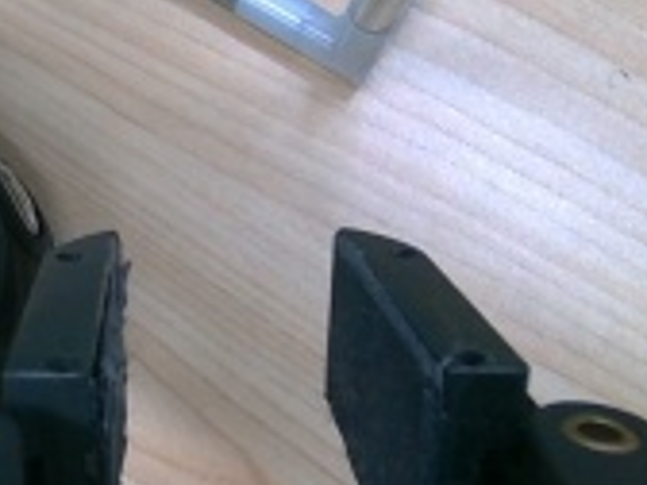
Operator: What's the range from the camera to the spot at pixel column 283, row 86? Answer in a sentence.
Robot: That's 20.4 centimeters.
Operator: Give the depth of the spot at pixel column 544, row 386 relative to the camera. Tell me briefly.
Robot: 20.3 centimeters.
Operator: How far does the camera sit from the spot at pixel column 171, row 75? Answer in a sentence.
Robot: The camera is 20.0 centimeters from the spot at pixel column 171, row 75.
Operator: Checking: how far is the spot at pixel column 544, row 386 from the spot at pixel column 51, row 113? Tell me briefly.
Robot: roughly 13.1 centimeters
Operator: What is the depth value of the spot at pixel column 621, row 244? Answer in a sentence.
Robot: Its depth is about 21.2 centimeters.
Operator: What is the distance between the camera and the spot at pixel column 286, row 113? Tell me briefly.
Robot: Close to 20.3 centimeters.
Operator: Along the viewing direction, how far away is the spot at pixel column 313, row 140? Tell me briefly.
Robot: Looks like 20.3 centimeters.
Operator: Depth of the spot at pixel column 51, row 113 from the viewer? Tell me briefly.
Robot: Somewhere near 19.3 centimeters.
